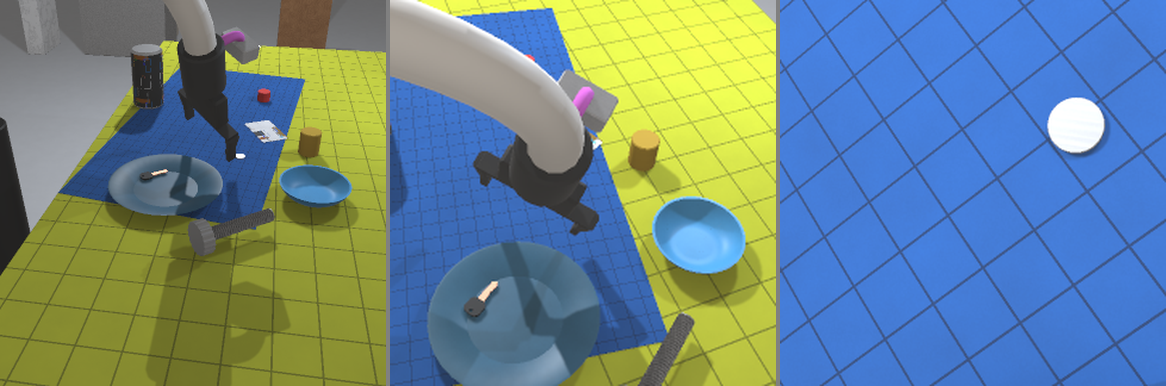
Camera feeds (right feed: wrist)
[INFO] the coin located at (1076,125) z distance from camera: 8 inches
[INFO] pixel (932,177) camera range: 8 inches
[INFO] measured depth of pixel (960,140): 8 inches
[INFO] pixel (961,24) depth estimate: 8 inches
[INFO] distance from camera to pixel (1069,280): 8 inches
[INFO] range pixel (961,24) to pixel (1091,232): 3 inches
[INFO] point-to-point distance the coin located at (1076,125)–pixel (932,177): 2 inches
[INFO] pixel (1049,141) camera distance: 8 inches
